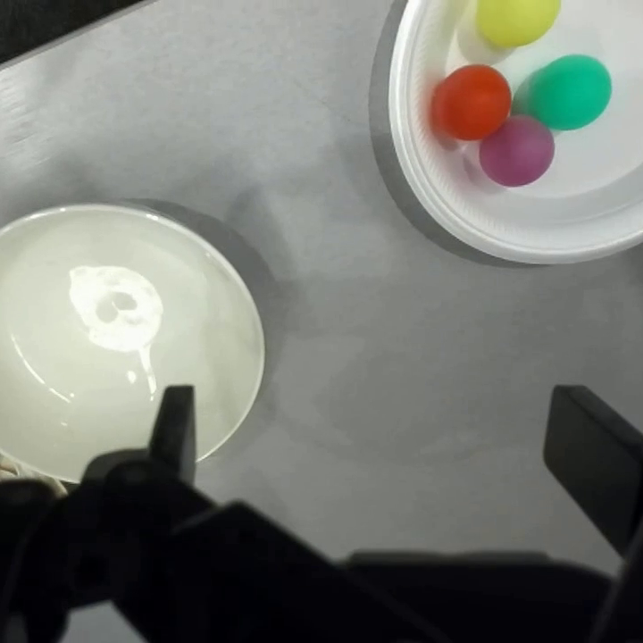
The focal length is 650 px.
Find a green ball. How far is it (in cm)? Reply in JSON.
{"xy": [566, 92], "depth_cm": 34.5}
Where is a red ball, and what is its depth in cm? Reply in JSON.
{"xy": [471, 104], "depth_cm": 34.2}
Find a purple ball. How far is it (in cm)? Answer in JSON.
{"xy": [514, 154], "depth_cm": 35.5}
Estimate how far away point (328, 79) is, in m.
0.372
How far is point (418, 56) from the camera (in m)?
0.349
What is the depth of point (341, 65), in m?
0.369
